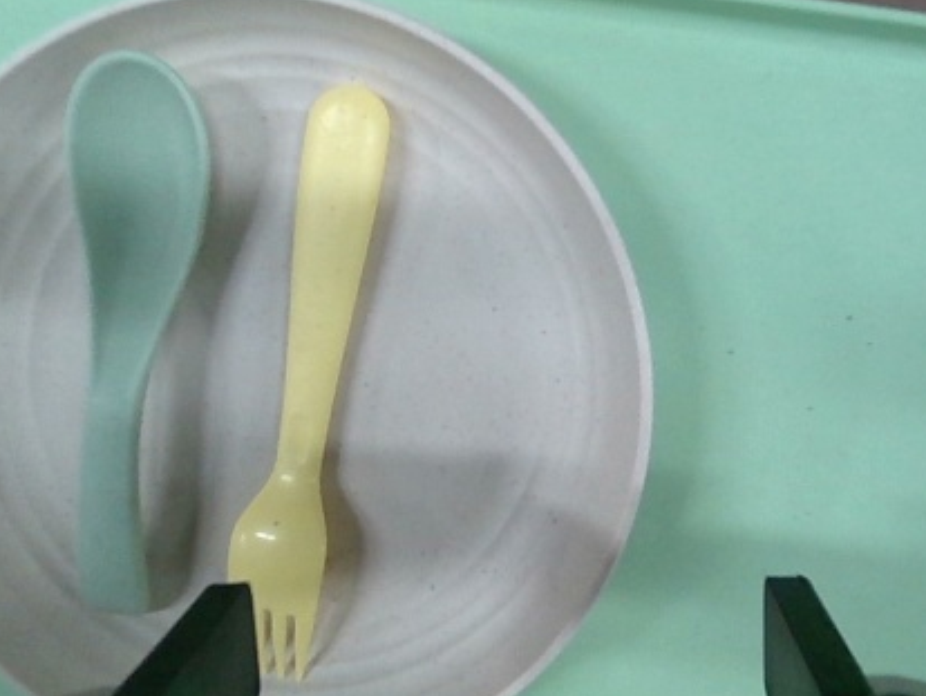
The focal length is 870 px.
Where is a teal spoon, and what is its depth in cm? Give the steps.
Location: (139, 155)
Opposite edges: (138, 54), (138, 612)
Size in pixels = 612 - 54 = 558 px
Physical size ~ 14.3 cm
Distance from the camera = focal length * physical size / size in pixels = 870 * 14.3 / 558 = 22.3 cm
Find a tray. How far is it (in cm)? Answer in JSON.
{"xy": [893, 222], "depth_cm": 22.4}
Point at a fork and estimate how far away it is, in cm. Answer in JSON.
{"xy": [278, 542], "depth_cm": 22.4}
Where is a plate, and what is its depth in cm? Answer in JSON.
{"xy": [486, 457], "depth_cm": 23.2}
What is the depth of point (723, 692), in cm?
23.5
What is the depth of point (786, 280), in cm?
22.7
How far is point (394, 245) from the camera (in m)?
0.228
